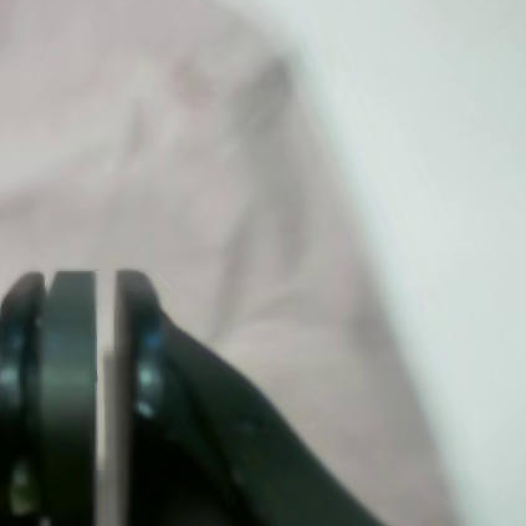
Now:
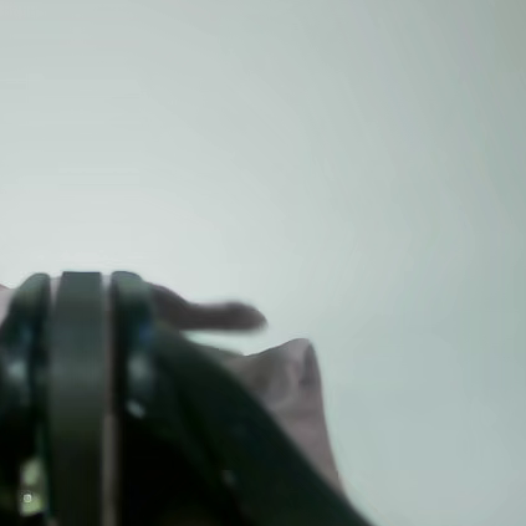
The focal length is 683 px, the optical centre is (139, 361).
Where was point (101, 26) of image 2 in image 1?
out of view
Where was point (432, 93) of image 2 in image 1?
out of view
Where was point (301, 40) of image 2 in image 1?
out of view
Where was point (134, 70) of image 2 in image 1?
out of view
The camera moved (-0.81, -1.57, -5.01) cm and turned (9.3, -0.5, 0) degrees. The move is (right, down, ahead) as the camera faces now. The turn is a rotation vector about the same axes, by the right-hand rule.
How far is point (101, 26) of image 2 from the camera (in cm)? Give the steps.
Match in image 1: out of view, so can't triangulate
Depth ≈ 23.5 cm
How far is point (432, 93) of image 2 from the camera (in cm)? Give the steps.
Match in image 1: out of view, so can't triangulate
Depth ≈ 23.7 cm
